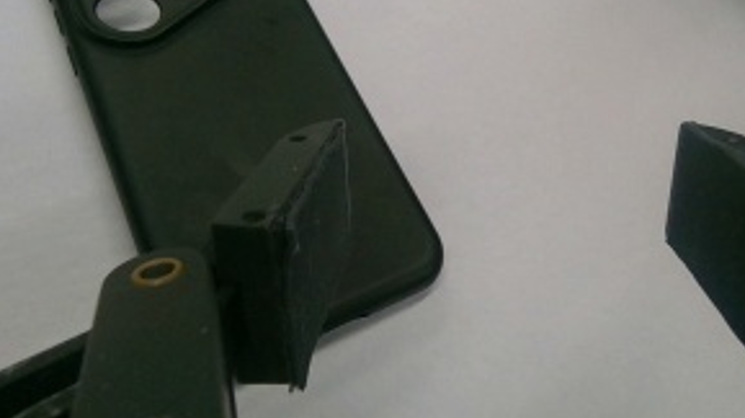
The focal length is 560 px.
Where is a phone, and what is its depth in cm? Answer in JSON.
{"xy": [210, 68], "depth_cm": 17.5}
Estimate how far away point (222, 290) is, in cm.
7.0
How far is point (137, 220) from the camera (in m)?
0.146
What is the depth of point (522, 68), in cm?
24.3
